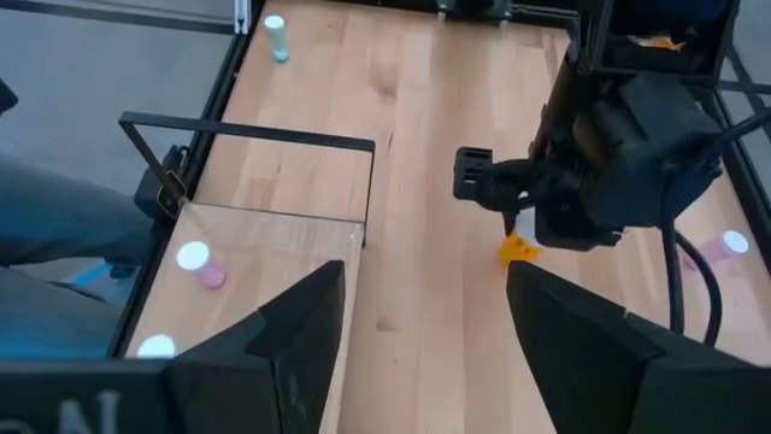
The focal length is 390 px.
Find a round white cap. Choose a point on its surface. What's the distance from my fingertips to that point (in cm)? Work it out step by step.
Where the fingertips would meet: at (423, 281), depth ≈ 10.9 cm
Round white cap: at (194, 252), depth ≈ 33.2 cm
Forward = object depth − fingertip depth = 33.2 − 10.9 = 22.3 cm
Right of the fingertips ≈ -17.2 cm
Down from the fingertips ≈ 1.4 cm
Straight-line distance = √(forward² + right² + down²) = √(22.3² + (-17.2)² + 1.4²) = 28.2 cm
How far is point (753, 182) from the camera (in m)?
0.524
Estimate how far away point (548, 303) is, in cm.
8.4
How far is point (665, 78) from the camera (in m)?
0.221
